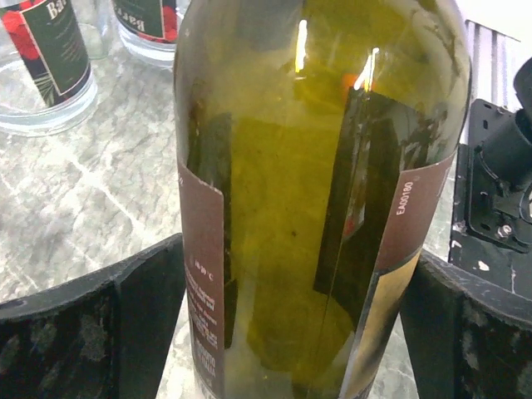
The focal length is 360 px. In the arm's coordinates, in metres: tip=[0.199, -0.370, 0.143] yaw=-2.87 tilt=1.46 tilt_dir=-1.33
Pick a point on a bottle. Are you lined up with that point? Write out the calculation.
Bottle: at (323, 82)
Spot straight below the gripper: (289, 243)
Gap right in the image: about -0.010 m, ignoring height (the point only appears right of the landing spot because of the viewpoint)
Gap up in the image: about -0.012 m, ignoring height (the point only appears above the landing spot because of the viewpoint)
Image right, in the arm's axes = (cos(yaw), sin(yaw)) = (cos(-2.87), sin(-2.87)) = (-0.963, -0.268)
Image up, in the arm's axes = (-sin(yaw), cos(yaw)) = (0.268, -0.963)
Move = gap right * image right + gap up * image up = -0.010 * (-0.963, -0.268) + (-0.012) * (0.268, -0.963) = (0.006, 0.014) m
Target = tip + move = (0.199, -0.370) + (0.006, 0.014) = (0.205, -0.356) m
Distance to move = sqrt(0.006^2 + 0.014^2) = 0.015 m
Lined up (within 0.02 m)? 0.015 < 0.02, so yes
